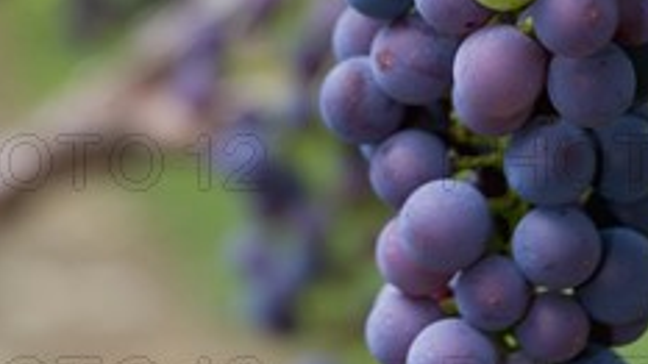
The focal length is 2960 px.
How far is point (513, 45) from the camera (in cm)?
41.5
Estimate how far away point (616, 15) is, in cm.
41.4
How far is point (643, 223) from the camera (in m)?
0.443
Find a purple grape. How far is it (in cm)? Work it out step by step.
Position in the image: (496, 79)
Edge pixels: (485, 134), (510, 26)
Size in the image = sqrt((510 - 485)**2 + (134 - 26)**2) = 111 px
Actual size ~ 1.6 cm
Depth = focal length * actual size / size in the image = 2960 * 1.6 / 111 = 42.7 cm
